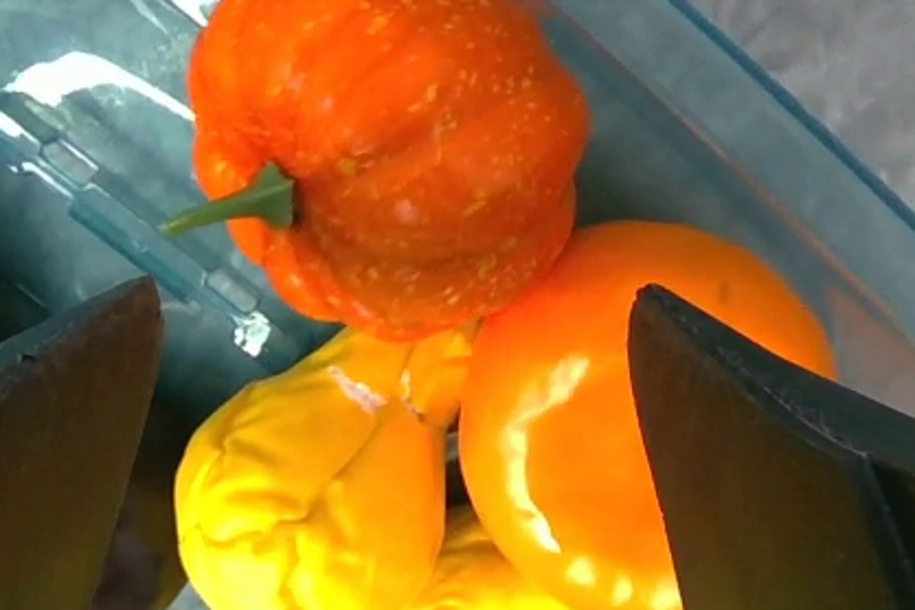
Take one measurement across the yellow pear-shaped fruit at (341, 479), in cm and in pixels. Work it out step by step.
True size ≈ 5.8 cm
Edge pixels: (186, 457), (444, 494)
Apparent size = √((444 − 186)² + (494 − 457)²) = 261 px
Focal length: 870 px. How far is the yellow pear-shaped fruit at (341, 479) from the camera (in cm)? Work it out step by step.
Depth = focal length × true size ÷ apparent size = 870 × 5.8 ÷ 261 = 19.3 cm
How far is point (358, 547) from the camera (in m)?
0.176
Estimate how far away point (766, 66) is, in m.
0.193
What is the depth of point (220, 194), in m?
0.173
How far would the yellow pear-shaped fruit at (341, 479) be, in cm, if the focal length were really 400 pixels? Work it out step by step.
Depth = focal length × true size ÷ apparent size = 400 × 5.8 ÷ 261 = 8.9 cm
